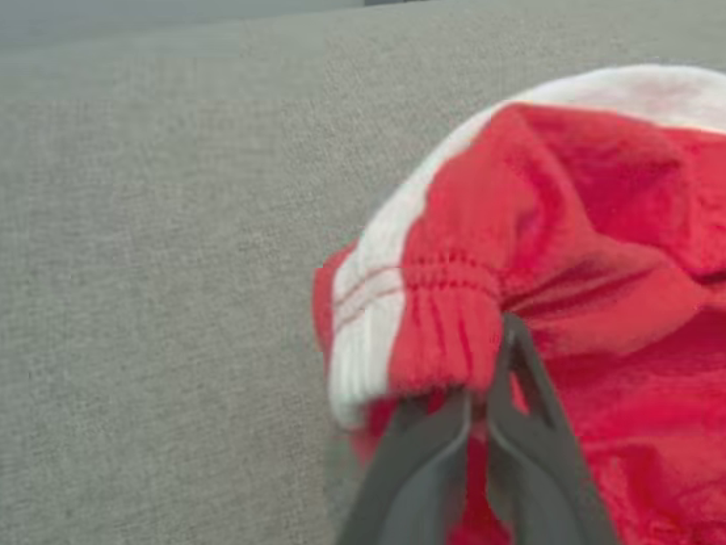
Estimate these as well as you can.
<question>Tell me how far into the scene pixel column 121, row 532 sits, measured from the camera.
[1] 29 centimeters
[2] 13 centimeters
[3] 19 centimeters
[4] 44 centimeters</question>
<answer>3</answer>
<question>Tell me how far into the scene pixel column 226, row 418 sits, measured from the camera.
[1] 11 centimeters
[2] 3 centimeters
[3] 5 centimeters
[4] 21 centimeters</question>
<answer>4</answer>
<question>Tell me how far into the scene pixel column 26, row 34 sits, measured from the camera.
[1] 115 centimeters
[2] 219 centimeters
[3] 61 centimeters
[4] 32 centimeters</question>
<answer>3</answer>
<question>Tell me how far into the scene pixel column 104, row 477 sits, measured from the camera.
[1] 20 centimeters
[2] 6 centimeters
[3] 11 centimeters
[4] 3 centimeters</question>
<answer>1</answer>
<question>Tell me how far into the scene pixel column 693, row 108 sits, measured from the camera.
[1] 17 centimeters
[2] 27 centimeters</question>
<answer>1</answer>
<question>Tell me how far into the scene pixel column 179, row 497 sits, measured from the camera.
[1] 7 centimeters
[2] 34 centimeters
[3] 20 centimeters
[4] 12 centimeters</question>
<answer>3</answer>
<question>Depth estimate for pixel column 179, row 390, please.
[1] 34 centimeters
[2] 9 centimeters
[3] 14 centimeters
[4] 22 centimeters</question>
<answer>4</answer>
